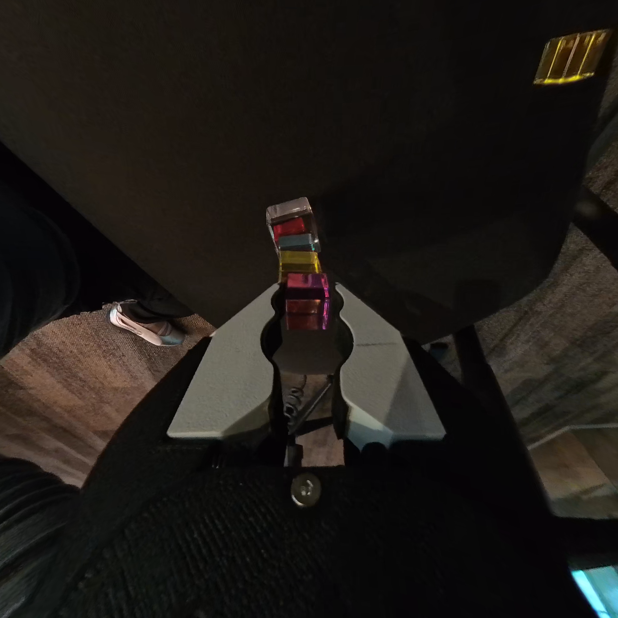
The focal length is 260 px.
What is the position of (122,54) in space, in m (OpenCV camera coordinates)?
(-0.116, -0.158, 0.161)

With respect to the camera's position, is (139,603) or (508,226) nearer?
(139,603)

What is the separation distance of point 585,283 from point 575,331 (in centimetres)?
33.3

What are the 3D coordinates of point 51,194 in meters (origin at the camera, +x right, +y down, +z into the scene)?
(-0.481, -0.213, 0.484)

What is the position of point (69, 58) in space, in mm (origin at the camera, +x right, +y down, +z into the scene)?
(-149, -155, 161)

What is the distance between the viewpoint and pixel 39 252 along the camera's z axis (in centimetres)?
45.4

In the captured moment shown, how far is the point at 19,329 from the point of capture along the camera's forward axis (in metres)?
0.443

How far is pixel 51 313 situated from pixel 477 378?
747 millimetres

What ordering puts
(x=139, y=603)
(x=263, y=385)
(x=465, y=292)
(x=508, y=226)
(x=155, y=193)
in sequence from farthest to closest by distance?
(x=465, y=292) → (x=508, y=226) → (x=155, y=193) → (x=263, y=385) → (x=139, y=603)

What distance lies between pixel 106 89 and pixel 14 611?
13.76 inches

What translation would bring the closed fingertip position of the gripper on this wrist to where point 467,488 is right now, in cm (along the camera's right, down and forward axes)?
(3.3, 5.0, -10.0)

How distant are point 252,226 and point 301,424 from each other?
117.0cm

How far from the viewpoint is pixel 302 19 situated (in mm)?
158

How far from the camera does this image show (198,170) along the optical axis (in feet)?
0.700

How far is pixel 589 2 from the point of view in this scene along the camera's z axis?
17.3cm

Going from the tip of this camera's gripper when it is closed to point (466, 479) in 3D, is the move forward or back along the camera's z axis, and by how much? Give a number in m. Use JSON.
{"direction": "back", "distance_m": 0.098}

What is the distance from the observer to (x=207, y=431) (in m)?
0.064

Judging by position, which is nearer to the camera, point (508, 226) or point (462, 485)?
point (462, 485)

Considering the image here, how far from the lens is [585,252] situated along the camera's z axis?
0.865 metres

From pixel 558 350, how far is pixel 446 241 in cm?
148.9

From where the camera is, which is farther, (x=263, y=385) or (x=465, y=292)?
(x=465, y=292)

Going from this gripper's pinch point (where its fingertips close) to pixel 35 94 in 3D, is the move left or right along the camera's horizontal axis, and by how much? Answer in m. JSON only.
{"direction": "left", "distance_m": 0.183}

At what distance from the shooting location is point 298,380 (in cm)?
131.1

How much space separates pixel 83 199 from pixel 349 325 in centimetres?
27.3

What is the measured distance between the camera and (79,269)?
20.54 inches

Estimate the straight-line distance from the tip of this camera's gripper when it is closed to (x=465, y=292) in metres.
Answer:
0.261

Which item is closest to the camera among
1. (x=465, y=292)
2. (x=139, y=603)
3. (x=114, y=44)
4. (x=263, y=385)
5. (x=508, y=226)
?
(x=139, y=603)
